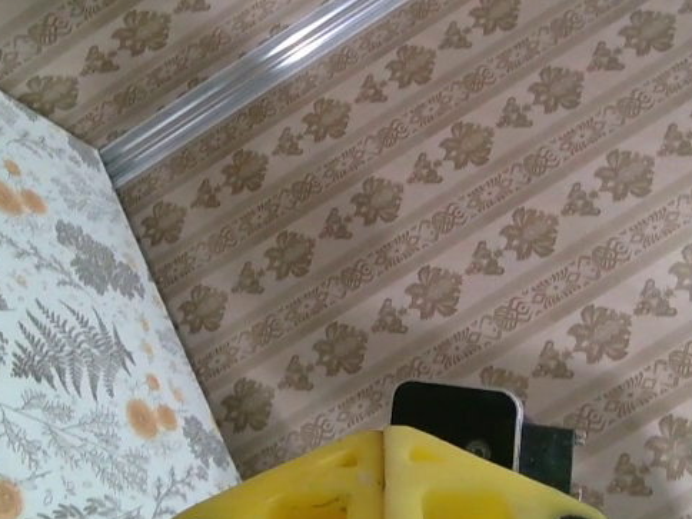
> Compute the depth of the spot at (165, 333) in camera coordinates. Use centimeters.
65.5 centimeters
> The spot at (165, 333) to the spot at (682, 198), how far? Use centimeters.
62.1 centimeters
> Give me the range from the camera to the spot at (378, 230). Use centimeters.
70.9 centimeters
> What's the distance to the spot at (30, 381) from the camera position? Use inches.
16.6 inches
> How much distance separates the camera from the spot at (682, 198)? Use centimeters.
62.5 centimeters
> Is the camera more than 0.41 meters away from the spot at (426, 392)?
no
